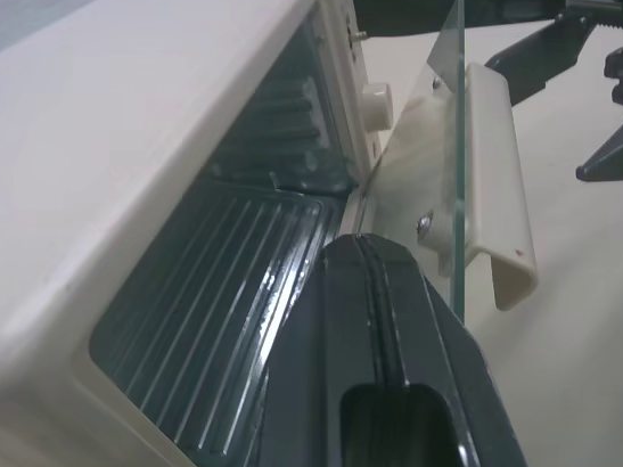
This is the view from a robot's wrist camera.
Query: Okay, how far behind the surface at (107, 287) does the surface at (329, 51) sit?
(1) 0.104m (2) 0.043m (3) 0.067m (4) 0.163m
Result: 4
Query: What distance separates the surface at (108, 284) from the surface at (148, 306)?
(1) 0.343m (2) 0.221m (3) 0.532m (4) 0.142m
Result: 2
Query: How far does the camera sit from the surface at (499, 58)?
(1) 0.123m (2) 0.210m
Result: 2
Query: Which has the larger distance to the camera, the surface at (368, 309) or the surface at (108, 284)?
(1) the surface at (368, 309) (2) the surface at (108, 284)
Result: 2
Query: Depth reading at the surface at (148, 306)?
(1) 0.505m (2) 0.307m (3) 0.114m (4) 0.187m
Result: 2
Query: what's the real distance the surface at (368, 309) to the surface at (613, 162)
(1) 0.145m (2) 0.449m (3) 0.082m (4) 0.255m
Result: 1
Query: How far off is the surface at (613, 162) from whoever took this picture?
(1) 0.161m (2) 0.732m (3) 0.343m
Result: 1
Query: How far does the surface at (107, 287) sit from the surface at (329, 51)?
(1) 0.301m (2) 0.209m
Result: 2
